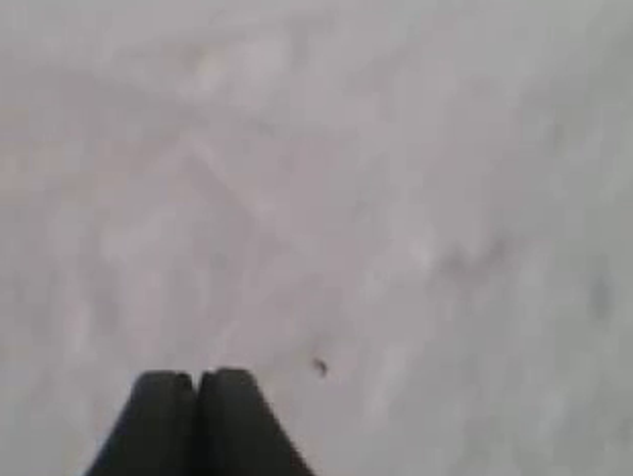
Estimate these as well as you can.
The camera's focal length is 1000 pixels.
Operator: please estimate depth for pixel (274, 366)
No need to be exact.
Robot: About 207 millimeters
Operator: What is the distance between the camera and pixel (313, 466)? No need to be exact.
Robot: About 209 millimeters
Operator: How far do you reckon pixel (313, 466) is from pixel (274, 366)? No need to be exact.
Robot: About 21 millimeters
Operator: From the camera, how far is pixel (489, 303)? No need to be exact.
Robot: About 210 millimeters
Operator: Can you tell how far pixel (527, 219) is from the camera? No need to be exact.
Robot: About 210 millimeters
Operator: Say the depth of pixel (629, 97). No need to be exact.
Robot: About 211 millimeters
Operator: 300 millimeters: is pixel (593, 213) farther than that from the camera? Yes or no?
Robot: No
